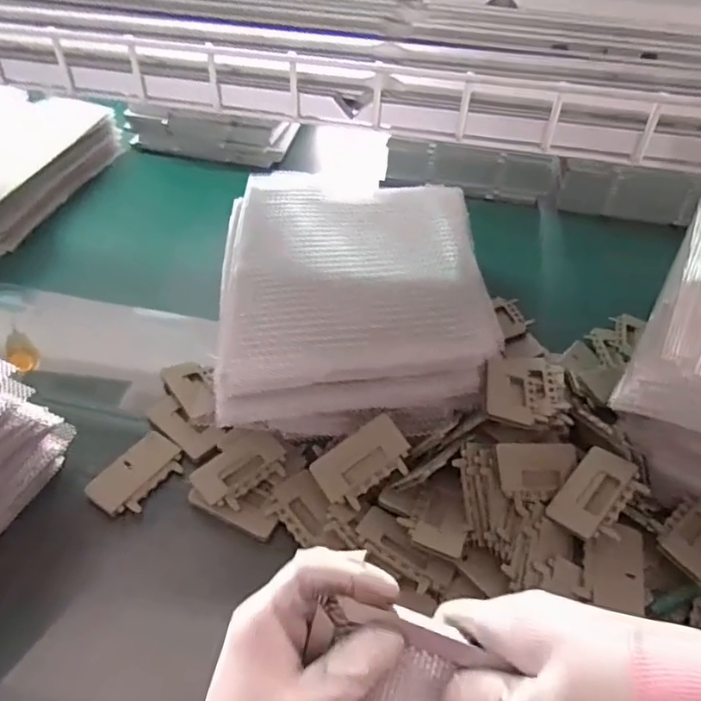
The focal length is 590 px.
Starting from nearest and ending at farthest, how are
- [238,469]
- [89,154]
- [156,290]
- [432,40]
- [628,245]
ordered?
1. [432,40]
2. [238,469]
3. [628,245]
4. [89,154]
5. [156,290]

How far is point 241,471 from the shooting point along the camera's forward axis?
0.550 m

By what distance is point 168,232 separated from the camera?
3.705 ft

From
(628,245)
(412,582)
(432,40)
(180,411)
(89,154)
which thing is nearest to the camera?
(432,40)

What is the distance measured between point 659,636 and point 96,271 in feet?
3.528

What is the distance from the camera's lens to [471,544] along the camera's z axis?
48.8 centimetres

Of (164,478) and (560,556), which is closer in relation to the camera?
(560,556)

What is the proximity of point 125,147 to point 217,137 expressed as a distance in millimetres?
165

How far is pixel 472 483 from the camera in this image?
0.500 m

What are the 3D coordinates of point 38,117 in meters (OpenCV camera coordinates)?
(-0.554, -0.413, 1.039)

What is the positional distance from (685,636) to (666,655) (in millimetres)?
19

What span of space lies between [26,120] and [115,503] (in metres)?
0.814

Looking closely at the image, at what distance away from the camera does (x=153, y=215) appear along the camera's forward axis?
1100 millimetres

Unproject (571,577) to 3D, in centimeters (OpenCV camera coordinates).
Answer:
(17.6, 18.1, 46.7)

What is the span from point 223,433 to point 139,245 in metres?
0.653

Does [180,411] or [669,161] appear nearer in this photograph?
[669,161]

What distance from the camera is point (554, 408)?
54.7 centimetres

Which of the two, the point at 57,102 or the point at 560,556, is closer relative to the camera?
the point at 560,556

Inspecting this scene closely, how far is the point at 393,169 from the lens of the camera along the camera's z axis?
96.0 centimetres

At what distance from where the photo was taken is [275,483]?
55.0 cm

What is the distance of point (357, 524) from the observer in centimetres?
50.5

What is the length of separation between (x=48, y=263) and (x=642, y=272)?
958mm

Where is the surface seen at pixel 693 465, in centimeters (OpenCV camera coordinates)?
(31.3, 10.5, 53.3)
